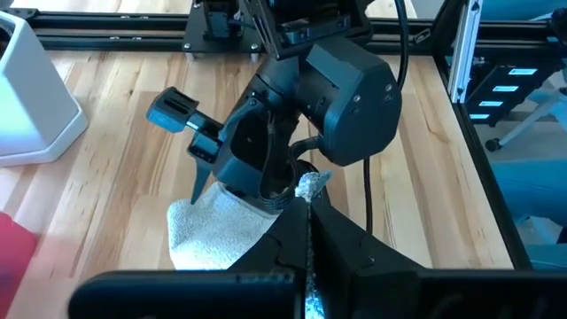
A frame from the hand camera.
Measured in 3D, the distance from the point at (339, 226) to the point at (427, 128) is 0.399 meters.
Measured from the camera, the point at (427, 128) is 0.421 meters away.
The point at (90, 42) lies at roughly 0.467 meters from the camera.
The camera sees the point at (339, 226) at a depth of 0.079 meters.
